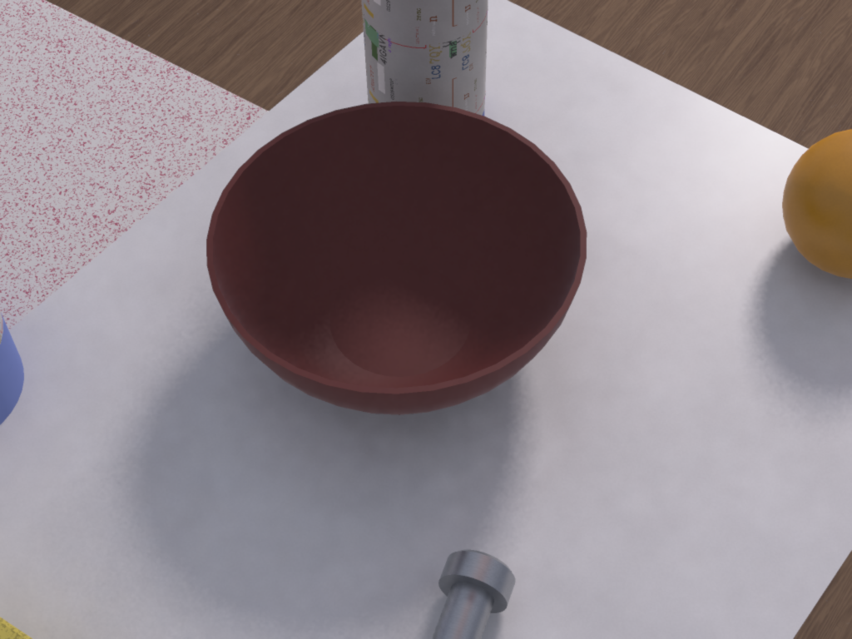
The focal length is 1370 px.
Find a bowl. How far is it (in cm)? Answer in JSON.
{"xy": [397, 255], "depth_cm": 71.0}
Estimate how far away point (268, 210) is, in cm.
68.4
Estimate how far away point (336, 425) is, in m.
0.655
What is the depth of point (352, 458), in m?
0.643
